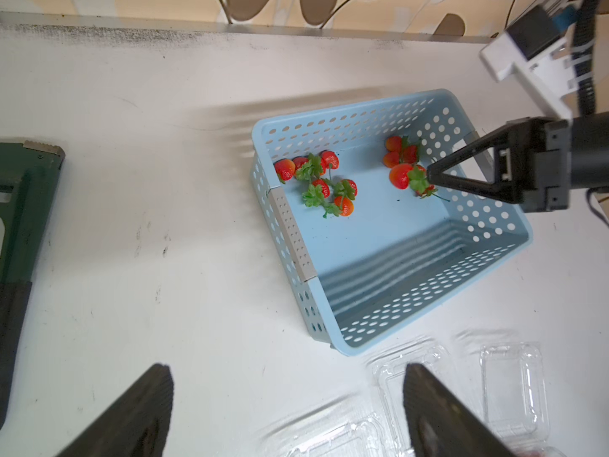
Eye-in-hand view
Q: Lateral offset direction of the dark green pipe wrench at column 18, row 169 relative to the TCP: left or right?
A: left
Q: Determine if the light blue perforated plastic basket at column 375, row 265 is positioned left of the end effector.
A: no
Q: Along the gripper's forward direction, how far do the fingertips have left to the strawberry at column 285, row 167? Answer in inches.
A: 10.3 inches
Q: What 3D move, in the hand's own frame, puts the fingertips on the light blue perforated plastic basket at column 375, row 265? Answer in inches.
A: right: 4.2 inches; down: 4.7 inches; forward: 8.7 inches
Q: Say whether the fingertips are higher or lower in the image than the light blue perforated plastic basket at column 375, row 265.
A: lower
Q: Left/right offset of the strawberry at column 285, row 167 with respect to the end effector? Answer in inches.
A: left: 0.1 inches
